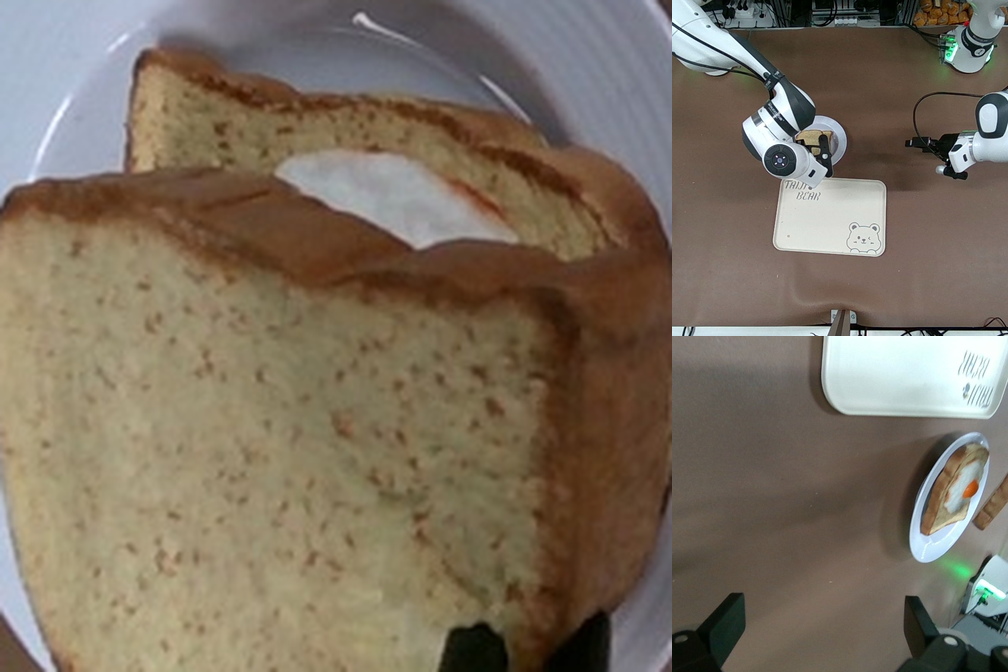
The estimated distance from point (124,623) to the egg-bearing slice located at (382,187) is 9.0 centimetres.
Relative to the camera, the plate located at (36,68) sits at a depth of 30.6 centimetres.
The picture puts the egg-bearing slice located at (382,187) at a depth of 24.1 centimetres.
When point (349,149) and point (289,462) are compared by camera distance, the farther is point (349,149).
